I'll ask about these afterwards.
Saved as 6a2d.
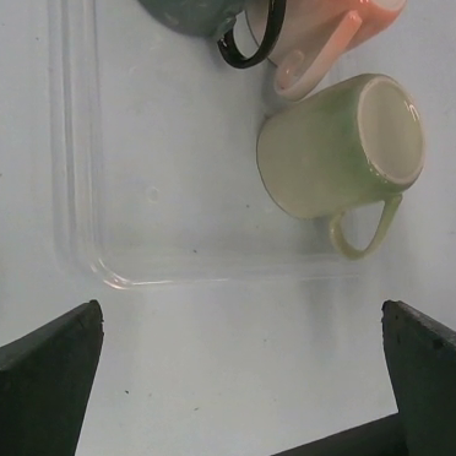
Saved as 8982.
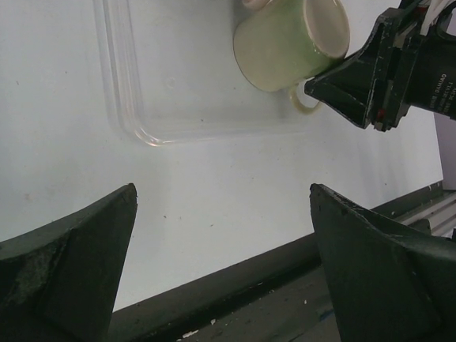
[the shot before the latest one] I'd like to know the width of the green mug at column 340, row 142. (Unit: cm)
9.8 cm
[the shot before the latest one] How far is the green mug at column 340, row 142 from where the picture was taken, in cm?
29.7 cm
